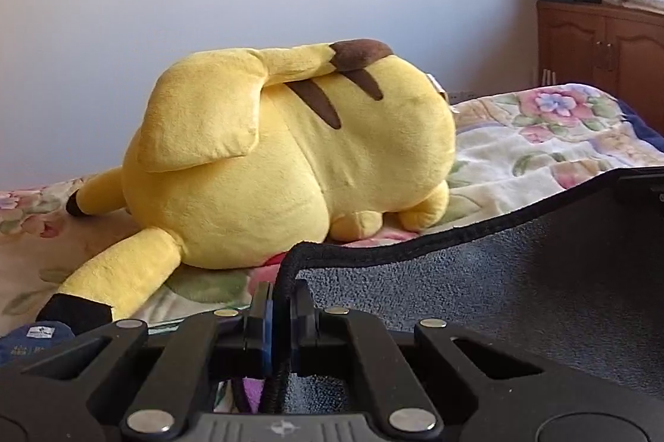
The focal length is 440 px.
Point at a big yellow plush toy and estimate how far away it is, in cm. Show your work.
Location: (293, 157)
Edges: (197, 52), (261, 264)
Size in pixels = sqrt((261 - 197)^2 + (264 - 52)^2) = 221 px
True size ≈ 22.2 cm
Depth = focal length * true size / size in pixels = 440 * 22.2 / 221 = 44.2 cm
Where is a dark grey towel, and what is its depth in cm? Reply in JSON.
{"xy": [549, 288], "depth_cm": 18.3}
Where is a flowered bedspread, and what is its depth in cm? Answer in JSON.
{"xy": [549, 134], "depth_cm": 69.8}
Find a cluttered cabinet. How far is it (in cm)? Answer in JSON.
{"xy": [638, 62], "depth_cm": 105.6}
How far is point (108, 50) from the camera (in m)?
1.278
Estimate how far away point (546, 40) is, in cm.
149.2
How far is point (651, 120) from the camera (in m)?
1.058
